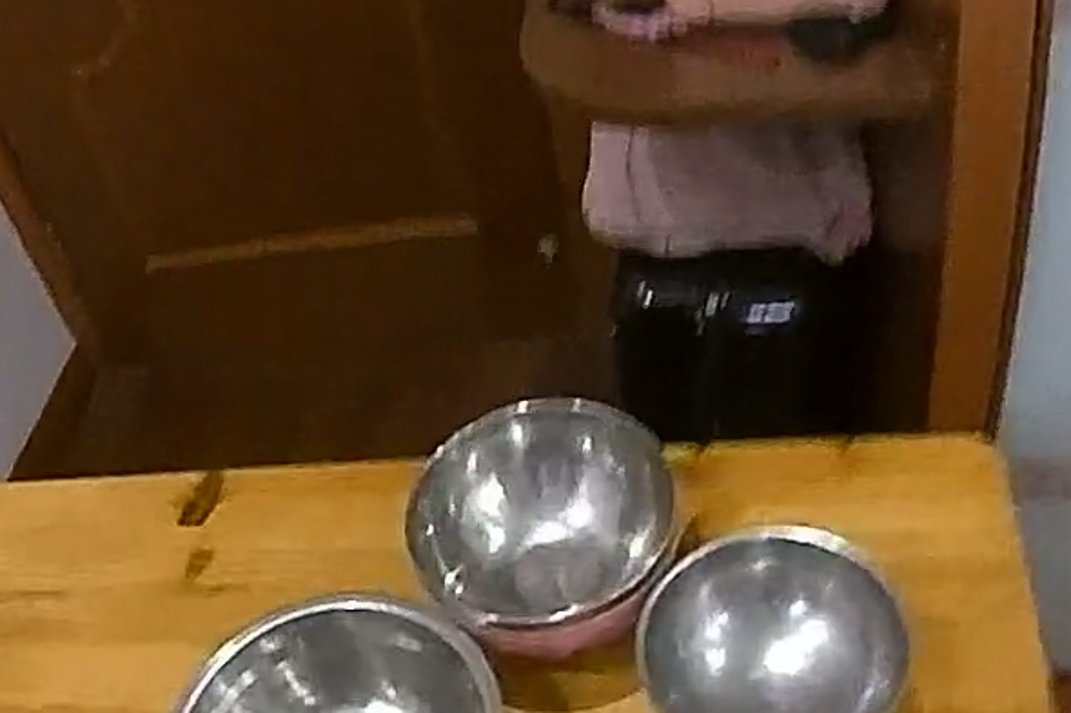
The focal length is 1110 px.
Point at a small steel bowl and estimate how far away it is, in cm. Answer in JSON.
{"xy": [772, 646], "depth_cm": 45.6}
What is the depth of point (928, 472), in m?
0.54
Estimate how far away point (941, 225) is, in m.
0.73
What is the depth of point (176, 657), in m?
0.55
